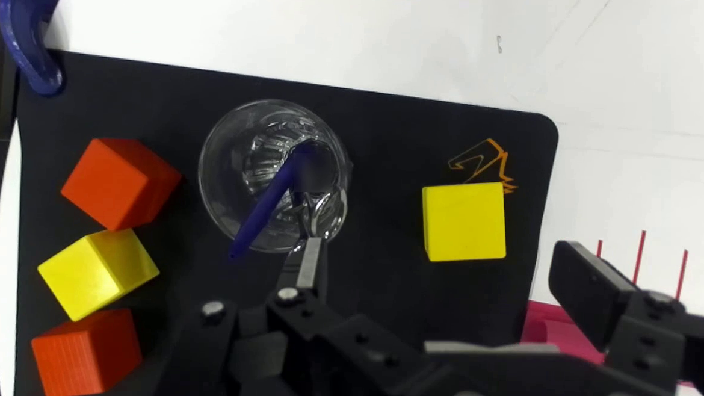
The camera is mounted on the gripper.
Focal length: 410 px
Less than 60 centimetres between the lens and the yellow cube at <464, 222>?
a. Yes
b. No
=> a. Yes
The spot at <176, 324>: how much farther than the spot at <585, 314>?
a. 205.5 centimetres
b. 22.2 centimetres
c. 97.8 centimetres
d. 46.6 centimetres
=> b. 22.2 centimetres
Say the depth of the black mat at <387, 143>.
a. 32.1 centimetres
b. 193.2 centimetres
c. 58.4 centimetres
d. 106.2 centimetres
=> a. 32.1 centimetres
